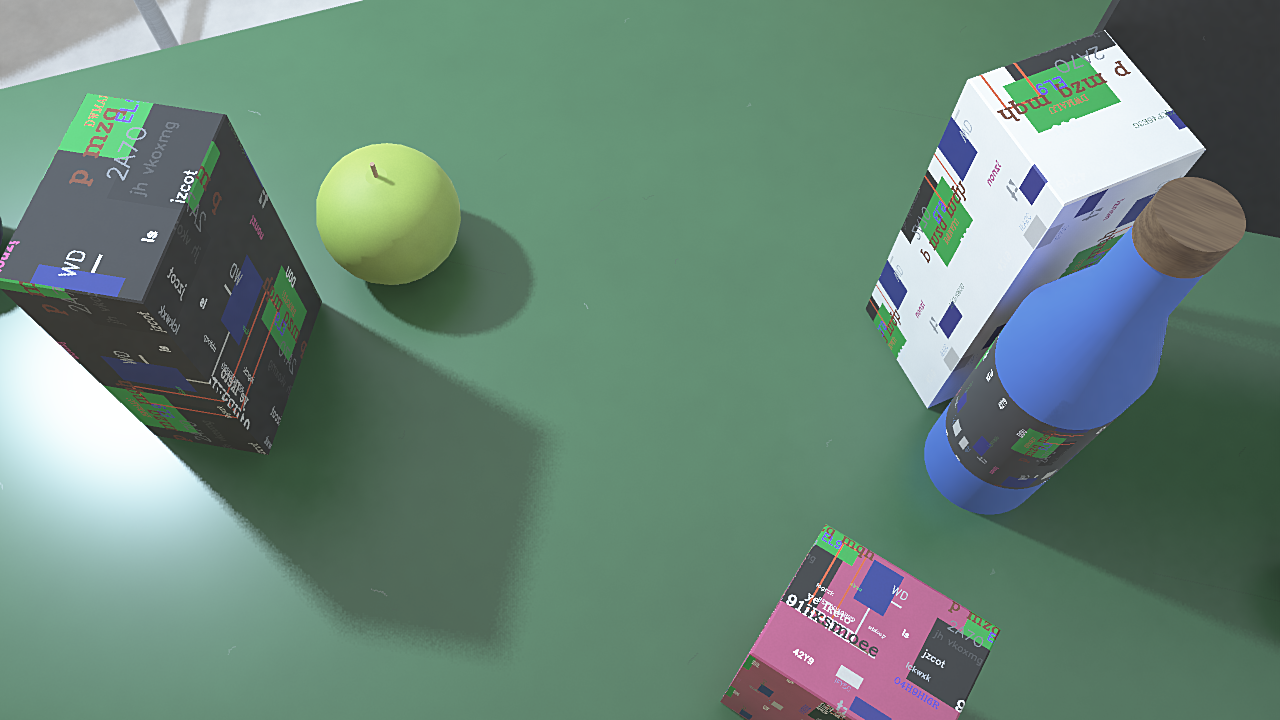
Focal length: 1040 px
The range from the camera to the box at x=860, y=644 is 15 inches.
From the camera, point x=452, y=169 is more distant than point x=866, y=554 by 9 inches.
The bottle at x=1078, y=352 appears at a camera distance of 16 inches.
Measured from the camera, point x=817, y=645 is 15 inches away.
Taking depth into account, the box at x=860, y=644 and the bottle at x=1078, y=352 are 6 inches apart.
The scene depth at point x=903, y=273 is 21 inches.
A string stretched from point x=38, y=617 to point x=817, y=645 would measure 15 inches.
